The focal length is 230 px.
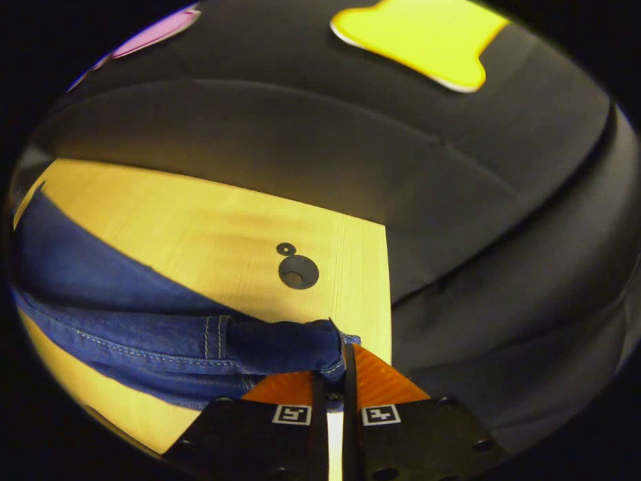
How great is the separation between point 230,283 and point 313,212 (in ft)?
0.768

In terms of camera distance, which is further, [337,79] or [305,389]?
[337,79]

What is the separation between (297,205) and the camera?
1.509 ft

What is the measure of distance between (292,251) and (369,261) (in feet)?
0.498

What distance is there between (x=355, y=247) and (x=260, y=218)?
19.5 centimetres

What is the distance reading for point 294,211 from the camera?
0.447m

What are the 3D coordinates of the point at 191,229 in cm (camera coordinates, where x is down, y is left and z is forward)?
(-2.5, 23.5, 35.6)

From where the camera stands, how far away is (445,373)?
419 mm

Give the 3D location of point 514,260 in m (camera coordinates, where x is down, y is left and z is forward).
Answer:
(0.045, -0.424, 0.348)

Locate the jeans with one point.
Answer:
(164, 340)

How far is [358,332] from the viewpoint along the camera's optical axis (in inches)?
12.72

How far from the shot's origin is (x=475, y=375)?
0.340 metres

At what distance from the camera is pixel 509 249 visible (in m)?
0.364

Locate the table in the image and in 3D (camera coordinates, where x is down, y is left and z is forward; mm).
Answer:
[199, 215], at (-54, 230, 377)

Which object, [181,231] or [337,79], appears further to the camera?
[181,231]

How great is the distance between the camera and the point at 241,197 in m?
0.433

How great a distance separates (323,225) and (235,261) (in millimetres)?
192

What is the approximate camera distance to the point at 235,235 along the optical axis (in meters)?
0.374

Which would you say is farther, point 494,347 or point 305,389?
point 494,347
